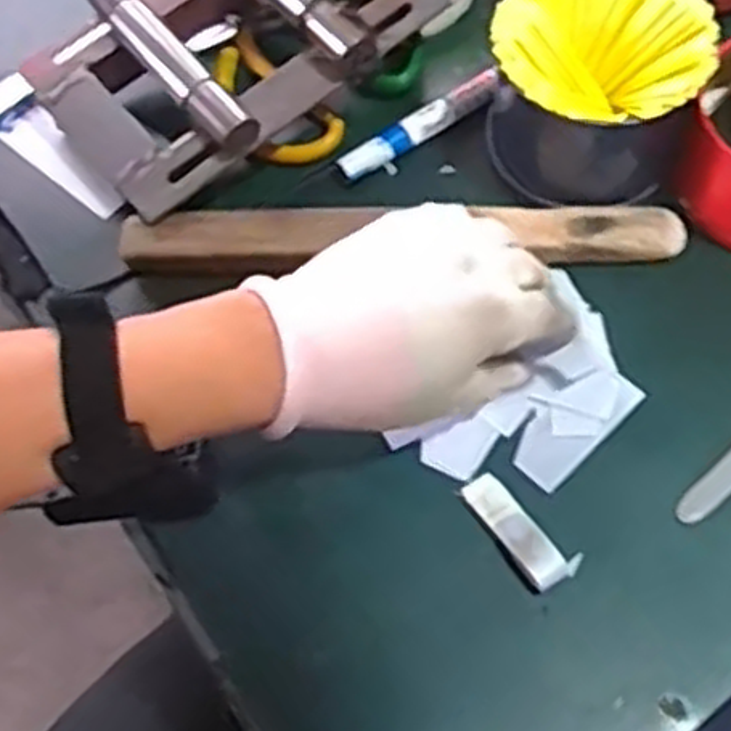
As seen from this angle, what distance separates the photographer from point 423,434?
506mm

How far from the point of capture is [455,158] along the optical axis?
589 mm

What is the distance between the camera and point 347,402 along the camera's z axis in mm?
438

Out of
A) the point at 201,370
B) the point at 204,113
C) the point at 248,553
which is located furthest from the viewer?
the point at 204,113

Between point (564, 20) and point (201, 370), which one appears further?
point (564, 20)

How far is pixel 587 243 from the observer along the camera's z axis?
1.749 ft

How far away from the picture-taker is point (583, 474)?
494mm

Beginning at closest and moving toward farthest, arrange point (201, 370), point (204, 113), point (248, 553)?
point (201, 370) < point (248, 553) < point (204, 113)

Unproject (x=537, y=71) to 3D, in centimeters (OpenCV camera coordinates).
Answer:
(8.3, -14.2, 50.6)

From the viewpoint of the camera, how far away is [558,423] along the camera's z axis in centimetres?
50.3

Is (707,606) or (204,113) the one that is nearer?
(707,606)

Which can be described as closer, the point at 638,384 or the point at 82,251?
the point at 638,384

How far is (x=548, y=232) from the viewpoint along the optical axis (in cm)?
53.8

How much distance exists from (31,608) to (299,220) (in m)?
0.92

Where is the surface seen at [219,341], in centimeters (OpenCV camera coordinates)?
(-5.9, -1.0, 43.7)

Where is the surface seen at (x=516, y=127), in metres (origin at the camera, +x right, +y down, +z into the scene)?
(0.078, -0.123, 0.546)

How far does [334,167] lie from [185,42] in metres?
0.12

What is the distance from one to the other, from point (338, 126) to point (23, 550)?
93.7cm

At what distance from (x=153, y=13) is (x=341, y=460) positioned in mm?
269

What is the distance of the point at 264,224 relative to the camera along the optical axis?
1.779ft

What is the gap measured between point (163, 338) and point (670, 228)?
0.27 m

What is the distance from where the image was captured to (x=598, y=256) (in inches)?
21.06

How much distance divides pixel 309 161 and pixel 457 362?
0.19m
